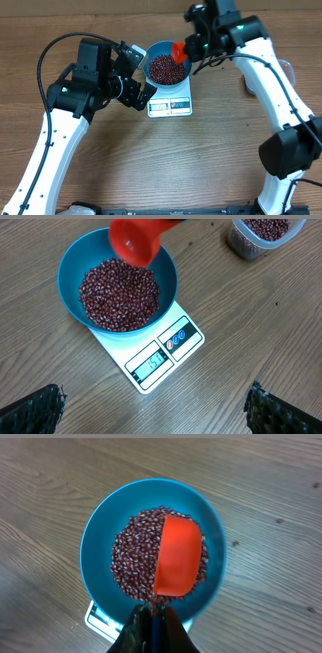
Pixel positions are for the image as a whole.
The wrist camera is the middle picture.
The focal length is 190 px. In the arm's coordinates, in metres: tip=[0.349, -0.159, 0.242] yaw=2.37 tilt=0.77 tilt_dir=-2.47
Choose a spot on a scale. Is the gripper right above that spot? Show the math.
Scale: at (155, 359)
Going straight down, the gripper lands at: (136, 391)
Gap right in the image ≈ 0.030 m
Gap up in the image ≈ 0.051 m
Image right, in the arm's axes = (cos(yaw), sin(yaw)) = (cos(2.37), sin(2.37)) = (-0.717, 0.697)
Image up, in the arm's axes = (-sin(yaw), cos(yaw)) = (-0.697, -0.717)
Move = gap right · image right + gap up · image up = 0.030 · (-0.717, 0.697) + 0.051 · (-0.697, -0.717) = (-0.057, -0.016) m
Target = tip + move = (0.349, -0.159) + (-0.057, -0.016) = (0.292, -0.175) m
Distance to move = √((-0.057)² + (-0.016)²) = 0.059 m
Lined up (within 0.02 m)? 0.059 ≥ 0.02, so no
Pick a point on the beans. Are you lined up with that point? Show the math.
Beans: at (116, 297)
Going straight down, the gripper lands at: (136, 391)
Gap right in the image ≈ -0.041 m
Gap up in the image ≈ 0.143 m
Image right, in the arm's axes = (cos(yaw), sin(yaw)) = (cos(2.37), sin(2.37)) = (-0.717, 0.697)
Image up, in the arm's axes = (-sin(yaw), cos(yaw)) = (-0.697, -0.717)
Move = gap right · image right + gap up · image up = -0.041 · (-0.717, 0.697) + 0.143 · (-0.697, -0.717) = (-0.070, -0.131) m
Target = tip + move = (0.349, -0.159) + (-0.070, -0.131) = (0.279, -0.290) m
Distance to move = √((-0.070)² + (-0.131)²) = 0.149 m
Lined up (within 0.02 m)? 0.149 ≥ 0.02, so no
